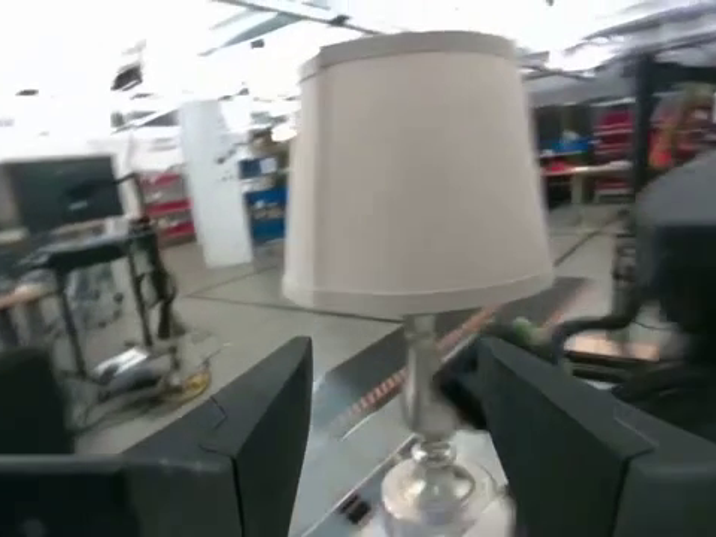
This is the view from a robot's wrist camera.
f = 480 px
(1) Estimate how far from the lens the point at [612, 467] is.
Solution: 60 mm
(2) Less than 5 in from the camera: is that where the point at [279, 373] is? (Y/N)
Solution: Y
